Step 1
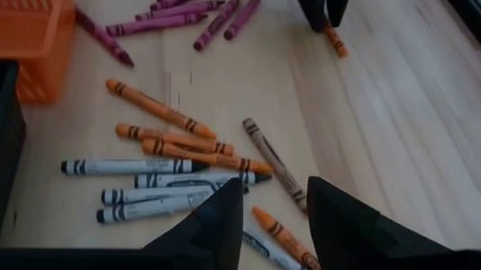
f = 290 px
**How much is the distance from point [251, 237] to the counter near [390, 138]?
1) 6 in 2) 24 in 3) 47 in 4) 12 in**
1

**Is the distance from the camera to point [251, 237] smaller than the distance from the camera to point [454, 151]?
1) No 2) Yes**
2

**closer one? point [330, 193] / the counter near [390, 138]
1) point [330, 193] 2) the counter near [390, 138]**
1

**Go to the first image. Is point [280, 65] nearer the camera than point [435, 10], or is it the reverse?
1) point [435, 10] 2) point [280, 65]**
2

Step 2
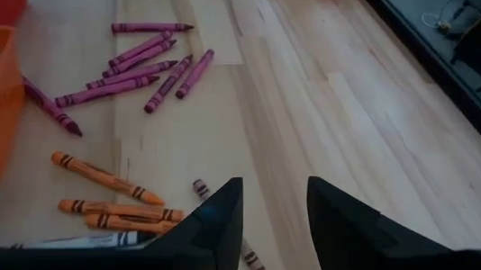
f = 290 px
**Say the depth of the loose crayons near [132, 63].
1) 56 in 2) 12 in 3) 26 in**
2

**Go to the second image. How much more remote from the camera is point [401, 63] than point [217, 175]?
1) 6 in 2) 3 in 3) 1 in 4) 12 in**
1

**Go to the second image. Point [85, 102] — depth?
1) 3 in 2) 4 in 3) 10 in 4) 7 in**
3

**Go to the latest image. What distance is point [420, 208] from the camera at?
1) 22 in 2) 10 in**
2

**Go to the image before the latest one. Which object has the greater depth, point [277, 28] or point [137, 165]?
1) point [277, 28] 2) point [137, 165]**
1

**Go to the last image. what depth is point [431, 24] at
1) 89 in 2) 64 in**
1

